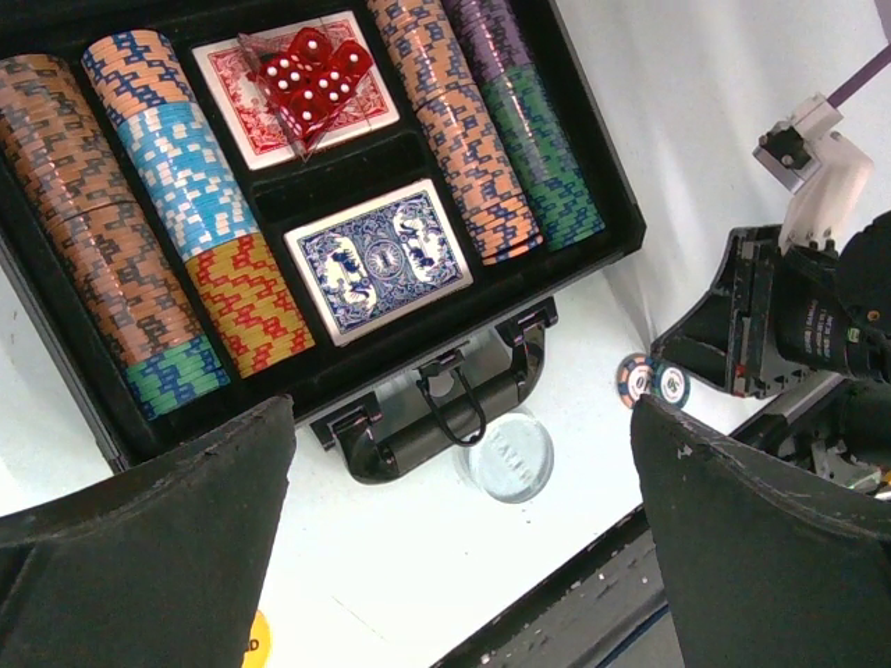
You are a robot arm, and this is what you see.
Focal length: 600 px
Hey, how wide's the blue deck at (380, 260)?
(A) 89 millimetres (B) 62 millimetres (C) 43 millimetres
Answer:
A
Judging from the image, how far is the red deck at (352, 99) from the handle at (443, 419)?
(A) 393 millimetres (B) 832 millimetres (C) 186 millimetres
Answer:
C
